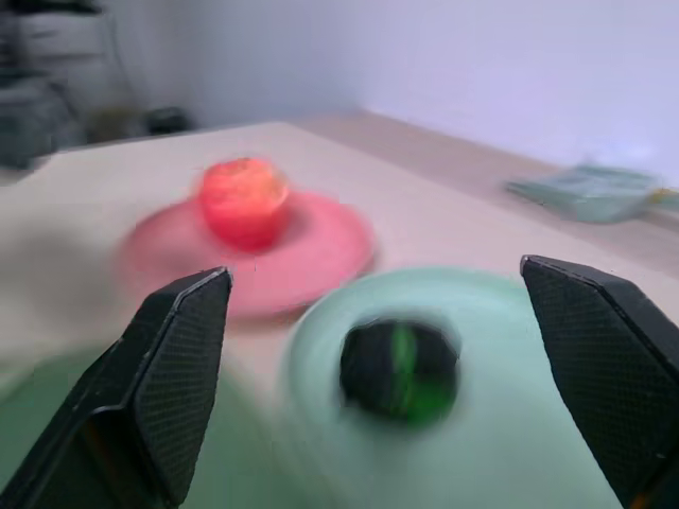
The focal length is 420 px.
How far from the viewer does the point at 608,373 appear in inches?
2.78

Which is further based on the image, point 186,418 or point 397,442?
point 397,442

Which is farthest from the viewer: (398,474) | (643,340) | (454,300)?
(454,300)

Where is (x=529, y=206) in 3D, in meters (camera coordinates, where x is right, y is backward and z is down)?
(0.214, -0.454, -0.052)

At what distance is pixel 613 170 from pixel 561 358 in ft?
1.707

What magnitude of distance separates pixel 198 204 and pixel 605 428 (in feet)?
1.011

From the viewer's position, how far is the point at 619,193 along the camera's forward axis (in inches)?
18.10

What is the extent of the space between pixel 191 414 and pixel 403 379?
5.32 inches

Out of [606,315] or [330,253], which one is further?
[330,253]

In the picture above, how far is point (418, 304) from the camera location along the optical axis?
0.281m

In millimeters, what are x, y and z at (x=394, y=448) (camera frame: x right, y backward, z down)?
(28, -191, 89)

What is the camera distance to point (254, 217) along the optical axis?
1.058 ft

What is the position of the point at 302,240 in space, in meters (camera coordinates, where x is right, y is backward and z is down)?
(-0.027, -0.365, -0.012)

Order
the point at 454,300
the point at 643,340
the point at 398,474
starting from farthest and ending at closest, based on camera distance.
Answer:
the point at 454,300, the point at 398,474, the point at 643,340

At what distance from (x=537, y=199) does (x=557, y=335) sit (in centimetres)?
42.0

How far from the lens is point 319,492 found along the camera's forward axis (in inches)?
6.74

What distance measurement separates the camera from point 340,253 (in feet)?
1.118

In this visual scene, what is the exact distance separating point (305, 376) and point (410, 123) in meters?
0.633

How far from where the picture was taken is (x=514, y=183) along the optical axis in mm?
505

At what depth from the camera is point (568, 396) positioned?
0.083 metres

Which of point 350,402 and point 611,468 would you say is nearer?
point 611,468

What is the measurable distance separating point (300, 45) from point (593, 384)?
35.90 inches

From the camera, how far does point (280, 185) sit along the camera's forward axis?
1.146 feet
